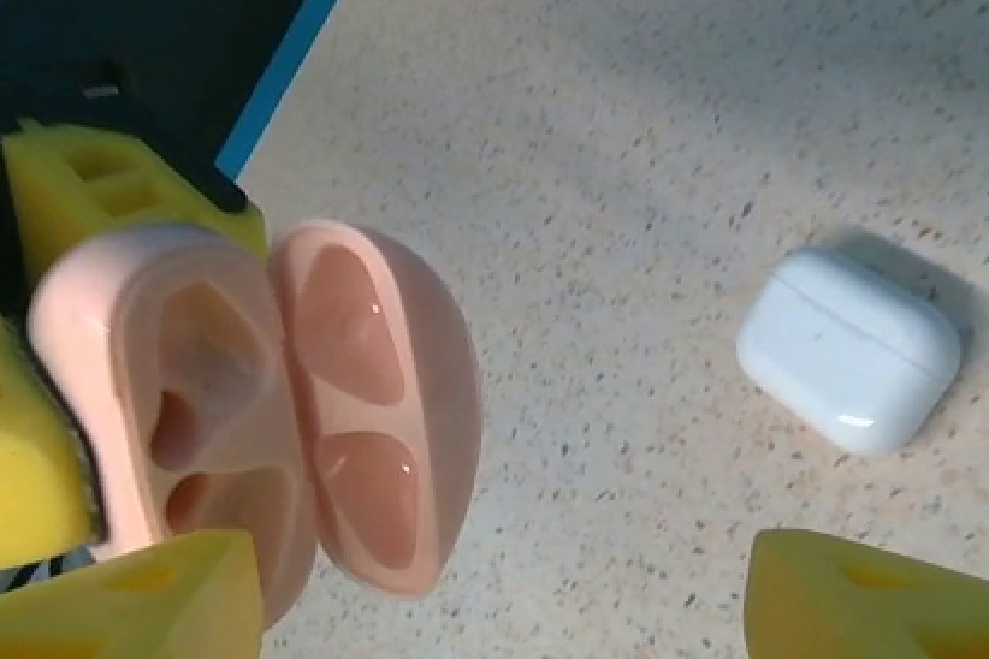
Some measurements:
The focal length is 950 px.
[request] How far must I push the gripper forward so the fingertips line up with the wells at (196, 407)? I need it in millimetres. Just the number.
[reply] 17
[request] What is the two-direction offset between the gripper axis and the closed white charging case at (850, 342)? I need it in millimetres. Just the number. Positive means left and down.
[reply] [-93, +64]
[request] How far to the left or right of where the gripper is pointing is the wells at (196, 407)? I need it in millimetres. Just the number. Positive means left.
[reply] +34
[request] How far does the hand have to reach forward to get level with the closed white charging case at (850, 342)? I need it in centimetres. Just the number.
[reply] 14
